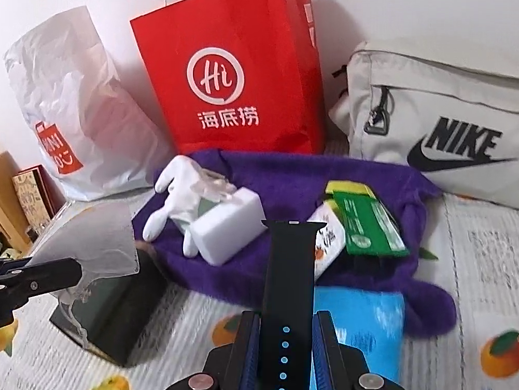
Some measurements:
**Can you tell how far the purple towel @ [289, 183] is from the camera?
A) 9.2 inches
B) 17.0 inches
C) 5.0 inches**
B) 17.0 inches

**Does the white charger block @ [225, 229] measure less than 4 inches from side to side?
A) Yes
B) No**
A) Yes

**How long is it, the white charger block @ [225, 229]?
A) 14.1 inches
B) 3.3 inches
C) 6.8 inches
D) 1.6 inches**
B) 3.3 inches

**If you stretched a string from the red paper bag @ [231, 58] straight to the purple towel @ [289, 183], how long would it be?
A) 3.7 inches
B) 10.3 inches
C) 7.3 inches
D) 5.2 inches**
C) 7.3 inches

